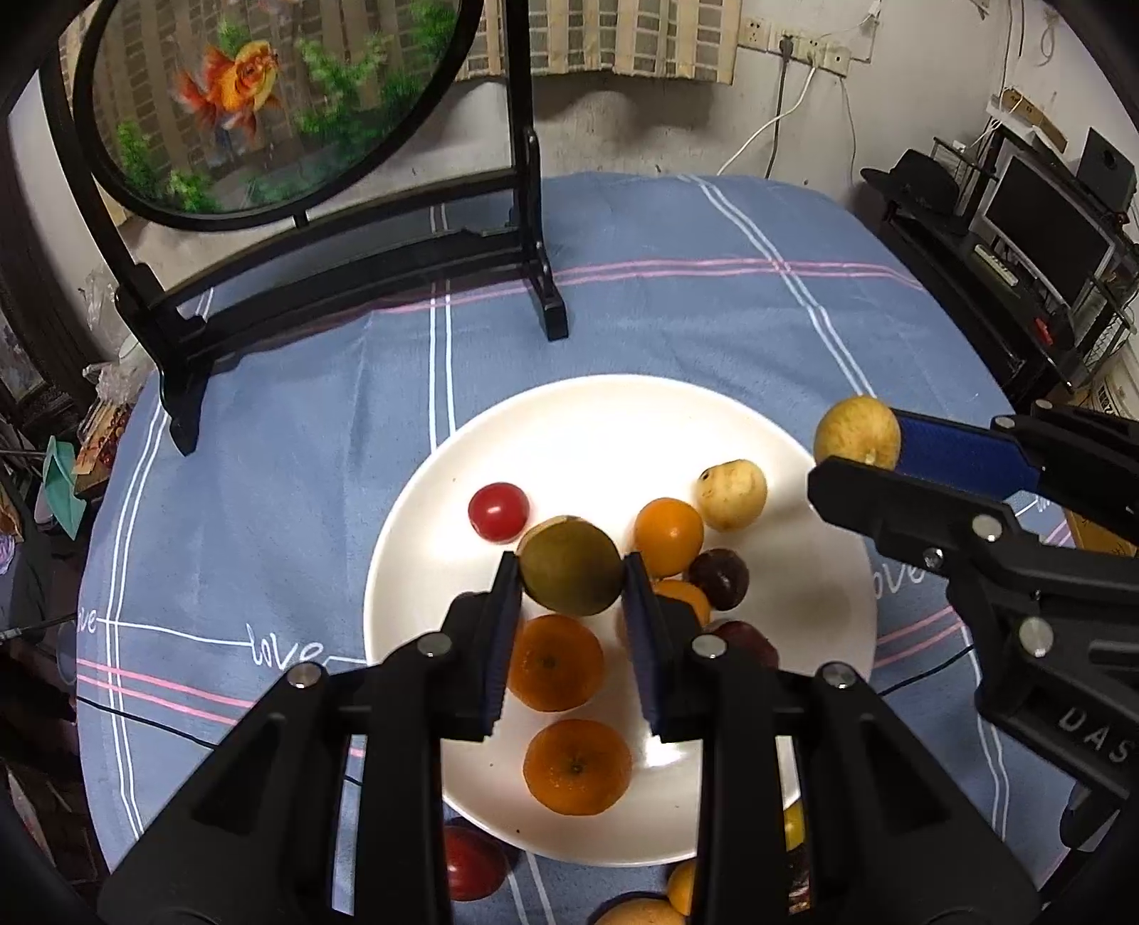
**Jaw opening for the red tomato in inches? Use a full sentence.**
A grasp on the red tomato requires a jaw opening of about 1.2 inches.

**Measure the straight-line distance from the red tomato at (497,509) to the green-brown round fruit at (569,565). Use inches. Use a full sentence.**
The Euclidean distance from the red tomato to the green-brown round fruit at (569,565) measures 4.3 inches.

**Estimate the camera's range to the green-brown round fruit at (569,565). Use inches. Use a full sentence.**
The green-brown round fruit at (569,565) is at a depth of 4.2 inches.

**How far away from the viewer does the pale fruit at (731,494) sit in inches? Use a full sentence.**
The pale fruit at (731,494) sits 8.2 inches from the camera.

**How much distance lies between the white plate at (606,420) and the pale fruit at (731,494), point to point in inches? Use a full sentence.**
From the white plate to the pale fruit at (731,494) it is 3.3 inches.

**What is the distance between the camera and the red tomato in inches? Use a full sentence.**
The camera is separated from the red tomato by 8.3 inches.

